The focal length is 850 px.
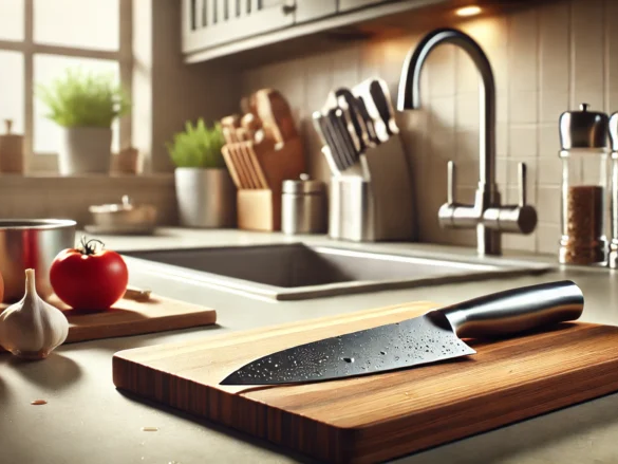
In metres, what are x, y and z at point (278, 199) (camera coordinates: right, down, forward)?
(-0.09, -0.09, 2.39)

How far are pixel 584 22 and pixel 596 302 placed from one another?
0.77 meters

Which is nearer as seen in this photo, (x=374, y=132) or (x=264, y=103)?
(x=374, y=132)

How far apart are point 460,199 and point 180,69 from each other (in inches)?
47.3

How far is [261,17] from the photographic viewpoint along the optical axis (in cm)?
223

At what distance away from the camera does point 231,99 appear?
9.42 feet

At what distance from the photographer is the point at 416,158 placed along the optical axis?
6.88 ft

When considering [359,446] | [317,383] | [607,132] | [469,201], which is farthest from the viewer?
[469,201]

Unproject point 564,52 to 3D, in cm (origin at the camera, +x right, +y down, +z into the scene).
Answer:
(52, -36, 171)

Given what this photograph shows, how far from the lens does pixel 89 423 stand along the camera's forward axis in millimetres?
579

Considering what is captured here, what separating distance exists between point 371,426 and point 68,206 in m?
2.12

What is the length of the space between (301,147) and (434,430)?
1.99m

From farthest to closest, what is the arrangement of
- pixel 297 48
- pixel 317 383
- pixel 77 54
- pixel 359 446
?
pixel 77 54
pixel 297 48
pixel 317 383
pixel 359 446

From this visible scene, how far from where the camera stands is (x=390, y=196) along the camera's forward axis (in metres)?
2.03

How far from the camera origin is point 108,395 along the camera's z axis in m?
0.65

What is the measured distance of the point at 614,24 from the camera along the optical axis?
1.61 meters

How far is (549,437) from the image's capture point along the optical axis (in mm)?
549

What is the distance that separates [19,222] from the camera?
107 cm

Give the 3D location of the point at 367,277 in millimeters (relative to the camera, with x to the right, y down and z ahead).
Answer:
(124, 97, 1808)

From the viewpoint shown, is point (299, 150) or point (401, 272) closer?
point (401, 272)

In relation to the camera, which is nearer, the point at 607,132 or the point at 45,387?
the point at 45,387

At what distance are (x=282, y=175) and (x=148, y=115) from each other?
587 millimetres

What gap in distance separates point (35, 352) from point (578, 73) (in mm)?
1278
